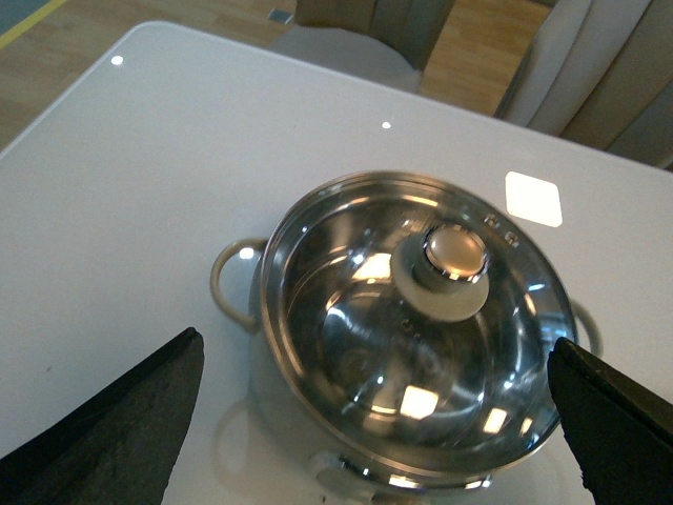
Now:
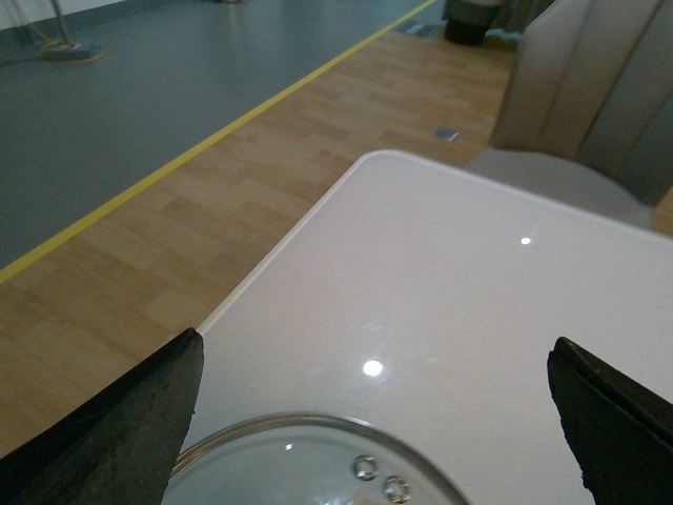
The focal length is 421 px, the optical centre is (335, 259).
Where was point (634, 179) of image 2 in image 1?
[409, 48]
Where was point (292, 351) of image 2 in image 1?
[74, 165]
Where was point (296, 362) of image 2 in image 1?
[77, 171]
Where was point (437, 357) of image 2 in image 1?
[178, 160]
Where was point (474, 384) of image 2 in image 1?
[200, 171]
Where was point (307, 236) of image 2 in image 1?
[84, 92]
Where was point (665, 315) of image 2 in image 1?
[336, 125]
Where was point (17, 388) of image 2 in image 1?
out of view
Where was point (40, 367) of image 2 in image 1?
out of view
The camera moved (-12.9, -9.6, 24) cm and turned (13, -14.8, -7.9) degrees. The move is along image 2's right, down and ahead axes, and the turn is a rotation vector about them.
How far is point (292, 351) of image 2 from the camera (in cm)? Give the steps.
Match in image 1: (74, 165)
Lens distortion: small
Corrected for the turn = (74, 165) rotated by (-13, 14.8, 7.9) degrees = (218, 244)
Parallax in y = 244 - 351 = -107 px
Pixels from centre = 244 - 259 = -15 px
Depth = (focal length × move down - pixels from centre × move ahead) / parallax = (421 × (-9.6) - (-15) × 24) / (-107) = (-4041.6 - (-360)) / (-107) = -3681.6 / (-107) = 34.4 cm
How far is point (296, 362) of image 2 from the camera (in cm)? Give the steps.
Match in image 1: (77, 171)
Lens distortion: small
Corrected for the turn = (77, 171) rotated by (-13, 14.8, 7.9) degrees = (219, 249)
Parallax in y = 249 - 362 = -113 px
Pixels from centre = 249 - 259 = -10 px
Depth = (focal length × move down - pixels from centre × move ahead) / parallax = (421 × (-9.6) - (-10) × 24) / (-113) = (-4041.6 - (-240)) / (-113) = -3801.6 / (-113) = 33.6 cm
